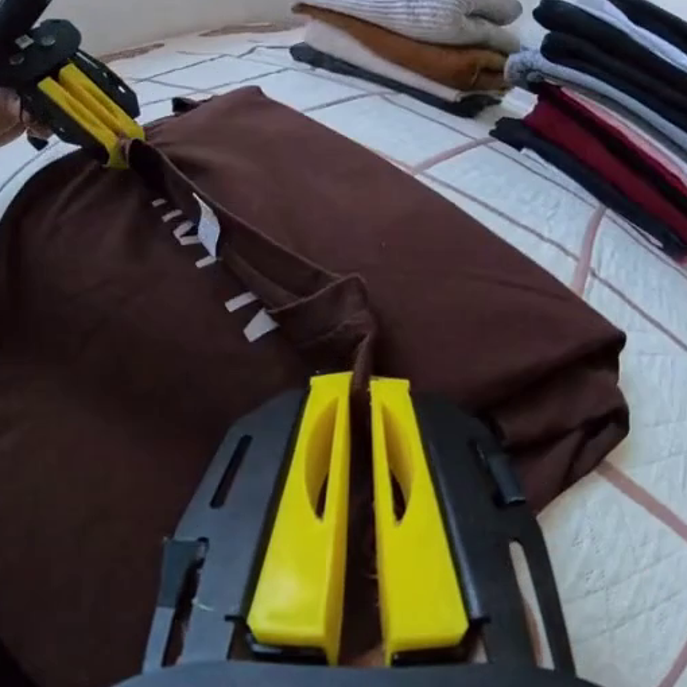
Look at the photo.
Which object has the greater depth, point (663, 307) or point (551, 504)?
point (663, 307)
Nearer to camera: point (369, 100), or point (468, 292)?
point (468, 292)
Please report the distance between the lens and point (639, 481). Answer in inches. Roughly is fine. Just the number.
8
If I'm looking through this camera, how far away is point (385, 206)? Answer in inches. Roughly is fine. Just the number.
11
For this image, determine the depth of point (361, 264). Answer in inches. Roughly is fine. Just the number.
10
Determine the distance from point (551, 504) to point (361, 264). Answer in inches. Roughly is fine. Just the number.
8
